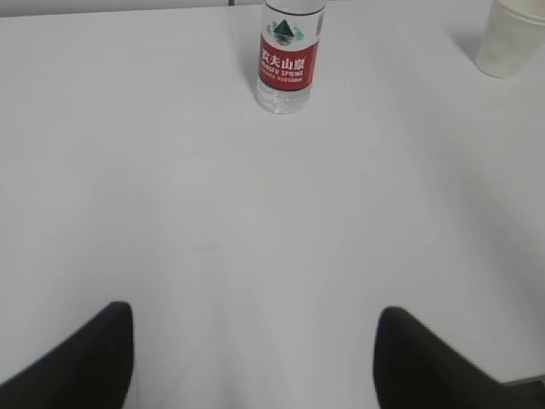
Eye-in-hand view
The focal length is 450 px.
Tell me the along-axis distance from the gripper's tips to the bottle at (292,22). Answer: 358 millimeters
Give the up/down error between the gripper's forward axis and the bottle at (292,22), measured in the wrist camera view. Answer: 80 millimeters up
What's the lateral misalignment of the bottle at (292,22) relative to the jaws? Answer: 35 millimeters to the right
